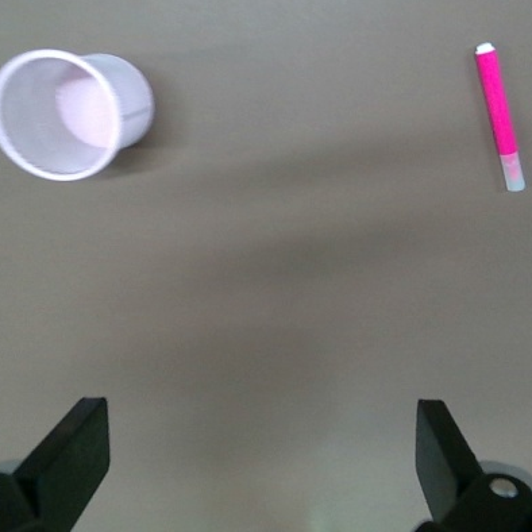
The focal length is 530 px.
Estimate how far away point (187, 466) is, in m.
0.569
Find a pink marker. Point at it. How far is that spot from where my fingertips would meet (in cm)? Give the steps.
Where the fingertips would meet: at (264, 411), depth: about 16.4 cm
Pink marker: at (486, 53), depth: about 43.1 cm
Ahead = object depth - fingertip depth = 43.1 - 16.4 = 26.7 cm
Right of the fingertips: about 16.7 cm
Down from the fingertips: about -19.5 cm
Distance = sqrt(ahead^2 + right^2 + down^2) = sqrt(26.7^2 + 16.7^2 + (-19.5)^2) = 37.0 cm
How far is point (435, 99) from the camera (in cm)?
45.0
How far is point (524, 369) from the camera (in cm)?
53.5
